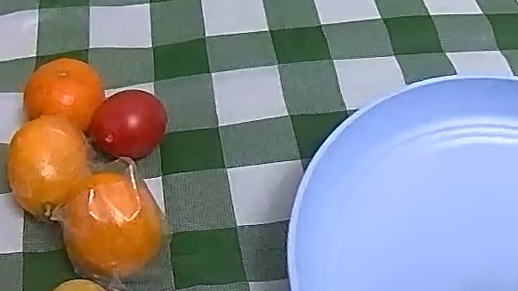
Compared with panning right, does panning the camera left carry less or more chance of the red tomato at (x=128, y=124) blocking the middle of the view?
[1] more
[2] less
[1] more
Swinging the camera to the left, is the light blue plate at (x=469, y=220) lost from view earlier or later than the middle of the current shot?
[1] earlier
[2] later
[1] earlier
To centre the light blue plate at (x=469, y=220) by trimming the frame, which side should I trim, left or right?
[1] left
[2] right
[1] left
